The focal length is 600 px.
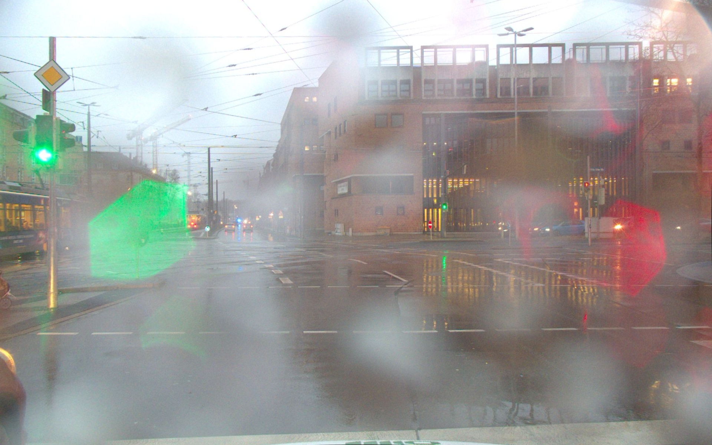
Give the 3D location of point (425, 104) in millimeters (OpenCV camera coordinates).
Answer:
(7172, -12137, 66843)

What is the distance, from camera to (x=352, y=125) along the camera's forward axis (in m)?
67.2

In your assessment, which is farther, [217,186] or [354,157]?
[354,157]

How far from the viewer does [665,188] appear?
254ft

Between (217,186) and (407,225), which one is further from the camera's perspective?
(407,225)

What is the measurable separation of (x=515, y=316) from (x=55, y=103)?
36553mm

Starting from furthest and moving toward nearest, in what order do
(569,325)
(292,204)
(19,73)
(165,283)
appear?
(292,204), (165,283), (19,73), (569,325)

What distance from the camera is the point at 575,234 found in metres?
45.3

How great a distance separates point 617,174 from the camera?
64691 mm

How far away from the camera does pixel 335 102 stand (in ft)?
251

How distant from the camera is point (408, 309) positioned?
402 inches

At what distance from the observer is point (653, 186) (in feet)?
216

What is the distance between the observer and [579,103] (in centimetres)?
6605

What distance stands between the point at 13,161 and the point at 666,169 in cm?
6809

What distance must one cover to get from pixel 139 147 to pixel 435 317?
6.22 meters

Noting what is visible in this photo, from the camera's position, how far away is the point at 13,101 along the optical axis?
33.8 ft

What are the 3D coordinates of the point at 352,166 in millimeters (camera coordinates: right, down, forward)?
(-1032, -5621, 67241)

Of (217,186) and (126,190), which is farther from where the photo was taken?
(217,186)

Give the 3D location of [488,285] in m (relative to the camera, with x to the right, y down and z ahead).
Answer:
(9.04, 4.52, 42.78)

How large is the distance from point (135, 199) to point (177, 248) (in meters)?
47.1

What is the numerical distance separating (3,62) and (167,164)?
3.10 metres

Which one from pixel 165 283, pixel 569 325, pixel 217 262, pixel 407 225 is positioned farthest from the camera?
pixel 407 225

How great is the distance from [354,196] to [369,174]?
2.85 meters
